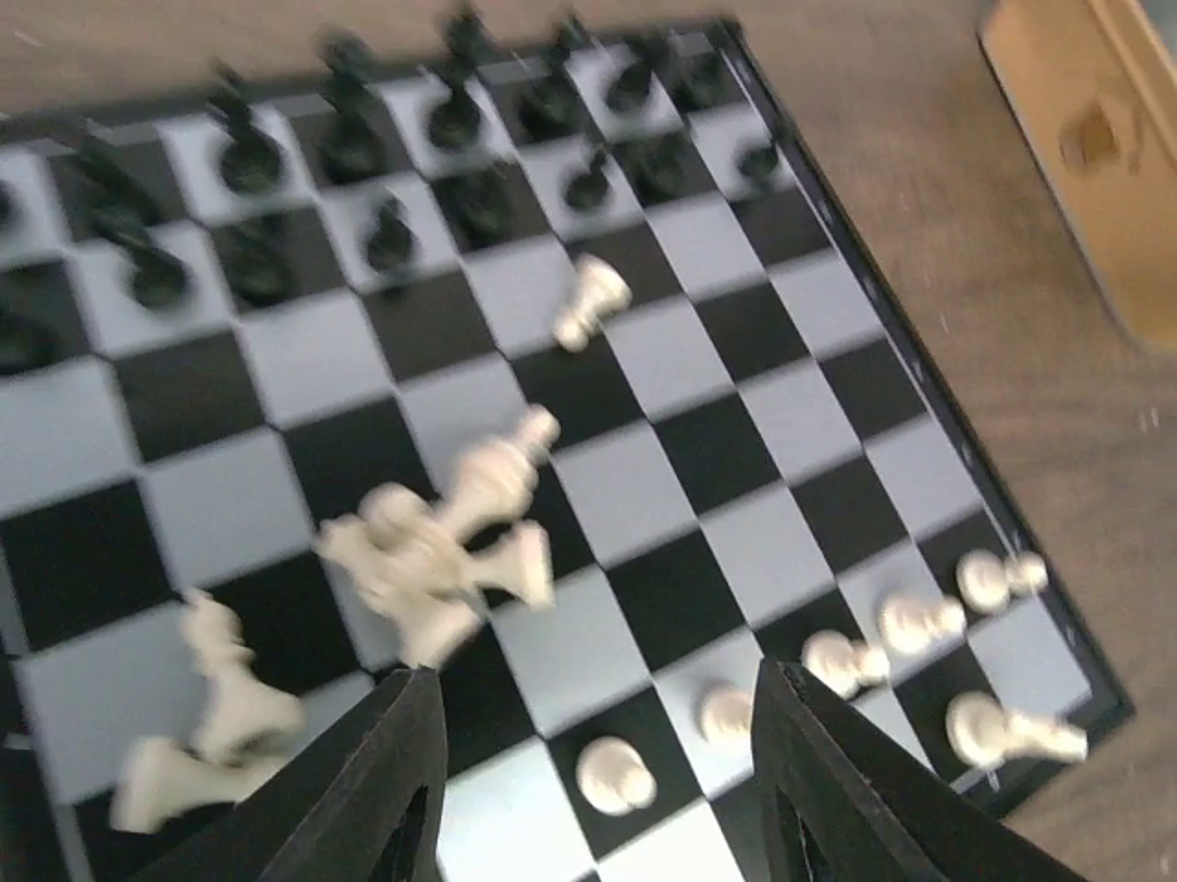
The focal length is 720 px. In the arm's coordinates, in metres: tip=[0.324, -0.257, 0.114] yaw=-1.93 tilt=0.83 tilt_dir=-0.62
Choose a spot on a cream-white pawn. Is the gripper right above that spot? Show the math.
Cream-white pawn: at (990, 734)
Spot straight below the gripper: (505, 713)
Gap right in the picture: about 0.127 m
Gap up in the picture: about -0.007 m
Picture right, in the arm's axes = (cos(yaw), sin(yaw)) = (cos(-1.93), sin(-1.93)) = (-0.352, -0.936)
Picture up, in the arm's axes = (-sin(yaw), cos(yaw)) = (0.936, -0.352)
Move = gap right * picture right + gap up * picture up = 0.127 * (-0.352, -0.936) + (-0.007) * (0.936, -0.352) = (-0.051, -0.116) m
New position = tip + move = (0.324, -0.257) + (-0.051, -0.116) = (0.273, -0.373) m
Distance to move = sqrt((-0.051)^2 + (-0.116)^2) = 0.127 m
Lined up (within 0.02 m)? 0.127 >= 0.02, so no
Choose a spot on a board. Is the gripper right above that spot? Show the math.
Board: at (765, 467)
Spot straight below the gripper: (505, 713)
Gap right in the picture: about 0.075 m
Gap up in the picture: about 0.069 m
Picture right, in the arm's axes = (cos(yaw), sin(yaw)) = (cos(-1.93), sin(-1.93)) = (-0.352, -0.936)
Picture up, in the arm's axes = (-sin(yaw), cos(yaw)) = (0.936, -0.352)
Move = gap right * picture right + gap up * picture up = 0.075 * (-0.352, -0.936) + 0.069 * (0.936, -0.352) = (0.038, -0.094) m
New position = tip + move = (0.324, -0.257) + (0.038, -0.094) = (0.362, -0.351) m
Distance to move = sqrt(0.038^2 + (-0.094)^2) = 0.101 m
Lined up (within 0.02 m)? 0.101 >= 0.02, so no
